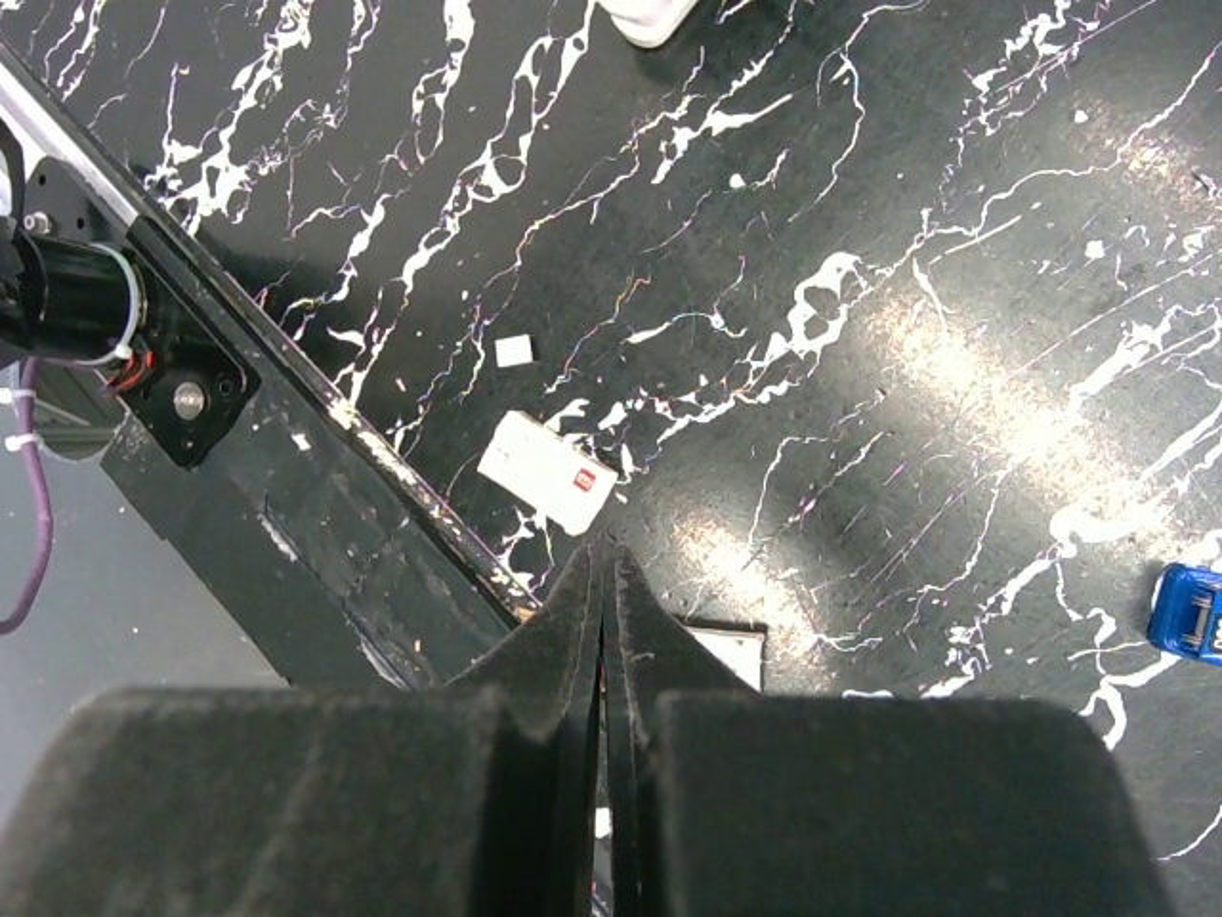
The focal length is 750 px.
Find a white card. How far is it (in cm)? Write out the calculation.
Pixel: (552, 474)
Endpoints: (493, 438), (600, 509)
Span in the image = sqrt((600 - 493)^2 + (509 - 438)^2) = 128 px
Physical span ≈ 5.6 cm
Depth = focal length * physical span / span in the image = 750 * 5.6 / 128 = 32.8 cm
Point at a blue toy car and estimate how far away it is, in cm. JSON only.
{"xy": [1188, 614], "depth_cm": 25.2}
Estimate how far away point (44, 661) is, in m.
0.453
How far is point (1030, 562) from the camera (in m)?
0.282
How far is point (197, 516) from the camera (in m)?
0.409
